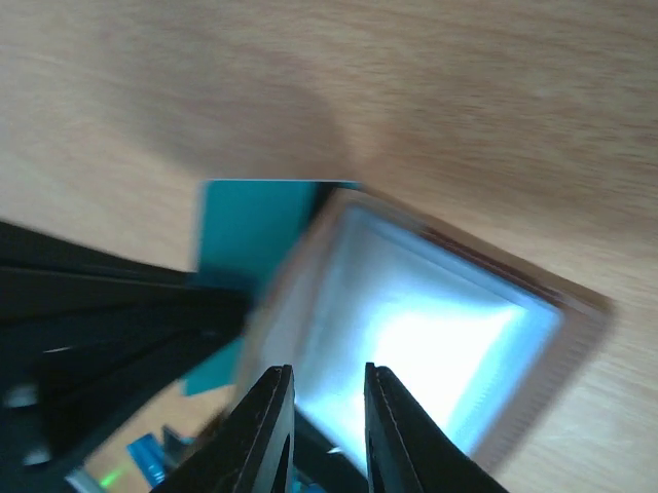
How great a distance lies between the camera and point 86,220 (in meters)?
0.24

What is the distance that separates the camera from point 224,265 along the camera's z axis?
12.4cm

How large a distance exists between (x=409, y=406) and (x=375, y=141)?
8.5 cm

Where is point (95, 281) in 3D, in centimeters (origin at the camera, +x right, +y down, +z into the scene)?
(-5.7, 0.9, 9.9)

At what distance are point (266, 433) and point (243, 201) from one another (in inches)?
2.67

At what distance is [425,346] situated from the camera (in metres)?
0.14

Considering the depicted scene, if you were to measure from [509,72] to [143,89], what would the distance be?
0.15 m

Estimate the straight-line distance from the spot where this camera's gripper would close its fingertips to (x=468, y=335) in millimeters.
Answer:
56

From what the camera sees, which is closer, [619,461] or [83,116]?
[619,461]

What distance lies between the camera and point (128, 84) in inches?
7.20

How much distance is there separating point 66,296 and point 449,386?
11.7 centimetres

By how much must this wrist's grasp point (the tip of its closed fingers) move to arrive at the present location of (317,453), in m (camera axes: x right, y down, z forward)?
(-0.005, 0.065, 0.095)

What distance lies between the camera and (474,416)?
0.448 feet

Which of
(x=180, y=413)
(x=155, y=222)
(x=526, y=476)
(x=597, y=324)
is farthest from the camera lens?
(x=180, y=413)

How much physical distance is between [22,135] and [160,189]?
128mm

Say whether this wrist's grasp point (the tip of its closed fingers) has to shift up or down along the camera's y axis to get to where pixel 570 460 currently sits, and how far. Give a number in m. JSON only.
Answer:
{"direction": "down", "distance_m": 0.036}

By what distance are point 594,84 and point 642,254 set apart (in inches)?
1.75

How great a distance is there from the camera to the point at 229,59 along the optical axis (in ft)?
0.49

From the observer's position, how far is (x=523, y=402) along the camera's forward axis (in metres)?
0.13

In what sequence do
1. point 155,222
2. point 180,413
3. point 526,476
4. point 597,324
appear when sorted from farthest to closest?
1. point 180,413
2. point 155,222
3. point 526,476
4. point 597,324

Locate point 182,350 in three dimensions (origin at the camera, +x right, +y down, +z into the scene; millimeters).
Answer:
(-44, 33, 125)

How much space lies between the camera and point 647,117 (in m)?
0.09

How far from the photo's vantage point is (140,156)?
0.19 meters

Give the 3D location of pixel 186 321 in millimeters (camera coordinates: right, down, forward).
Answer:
(-40, 23, 116)

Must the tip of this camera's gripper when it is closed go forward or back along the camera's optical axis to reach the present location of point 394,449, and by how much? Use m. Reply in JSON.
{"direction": "back", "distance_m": 0.032}

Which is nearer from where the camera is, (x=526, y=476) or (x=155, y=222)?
(x=526, y=476)

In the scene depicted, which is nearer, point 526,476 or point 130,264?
point 130,264
